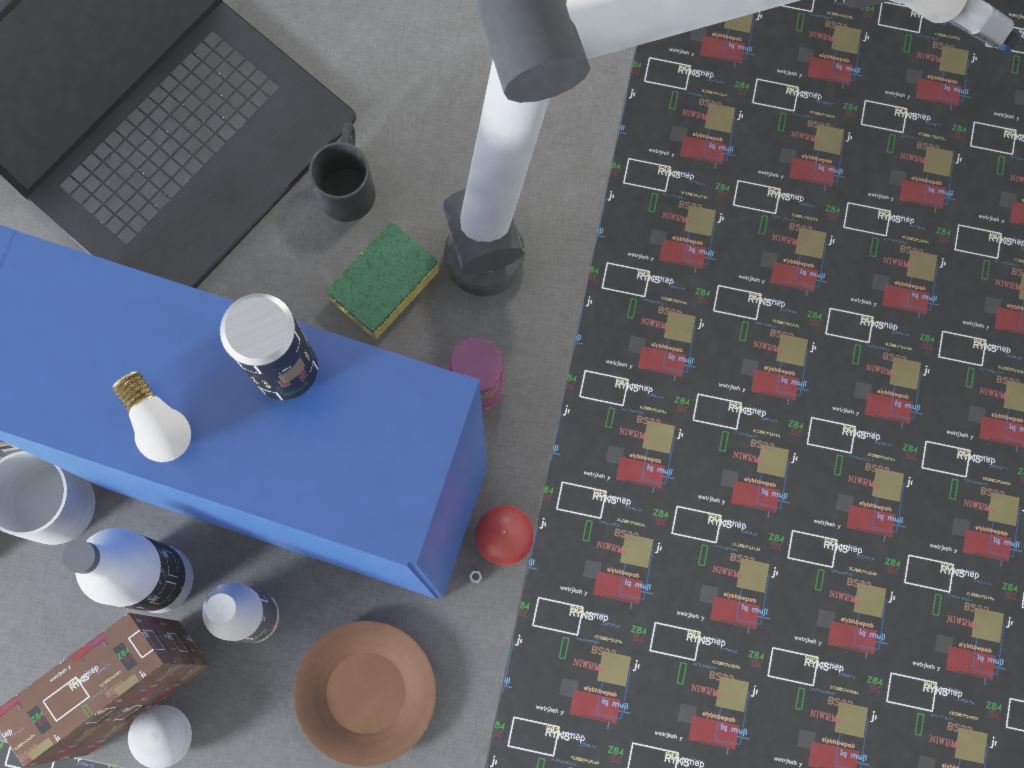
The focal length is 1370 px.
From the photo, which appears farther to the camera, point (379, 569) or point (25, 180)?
point (25, 180)

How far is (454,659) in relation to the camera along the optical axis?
1.530 meters

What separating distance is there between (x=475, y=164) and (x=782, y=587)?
1.247m

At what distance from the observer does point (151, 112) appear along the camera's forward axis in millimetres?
1650

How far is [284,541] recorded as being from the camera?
1379 millimetres

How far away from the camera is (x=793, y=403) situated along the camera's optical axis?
7.820ft

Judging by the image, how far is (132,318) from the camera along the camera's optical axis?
43.92 inches

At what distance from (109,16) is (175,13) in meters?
0.091

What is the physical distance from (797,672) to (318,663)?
1.050 meters

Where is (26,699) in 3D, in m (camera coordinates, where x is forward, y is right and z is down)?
(1.314, -0.465, 0.302)

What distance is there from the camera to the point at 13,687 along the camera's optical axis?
1.521 meters

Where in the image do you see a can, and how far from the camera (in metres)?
(269, 346), 0.974 metres

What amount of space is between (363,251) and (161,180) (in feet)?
0.866

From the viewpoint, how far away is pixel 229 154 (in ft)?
5.377

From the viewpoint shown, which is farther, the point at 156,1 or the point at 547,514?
the point at 547,514

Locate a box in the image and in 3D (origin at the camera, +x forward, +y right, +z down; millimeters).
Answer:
(99,689), at (1316, -395, 293)

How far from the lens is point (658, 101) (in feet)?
8.197

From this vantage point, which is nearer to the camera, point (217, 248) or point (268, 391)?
point (268, 391)

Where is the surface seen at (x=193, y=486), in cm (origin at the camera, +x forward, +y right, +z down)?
(108.7, -25.2, 8.1)
